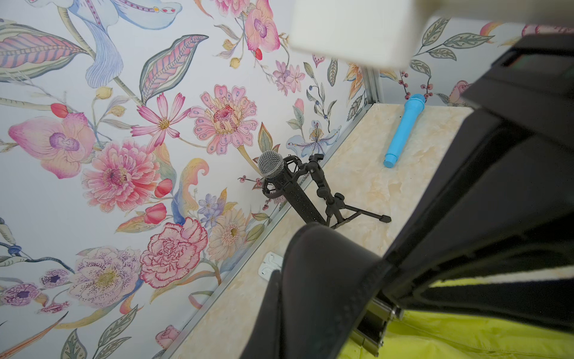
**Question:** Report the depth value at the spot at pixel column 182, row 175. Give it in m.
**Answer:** 0.417

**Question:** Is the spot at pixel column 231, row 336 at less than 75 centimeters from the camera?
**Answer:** Yes

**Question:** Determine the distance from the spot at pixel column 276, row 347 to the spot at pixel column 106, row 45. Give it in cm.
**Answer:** 43.1

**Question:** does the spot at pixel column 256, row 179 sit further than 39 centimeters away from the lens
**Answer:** Yes

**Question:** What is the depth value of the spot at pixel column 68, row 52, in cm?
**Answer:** 28.4

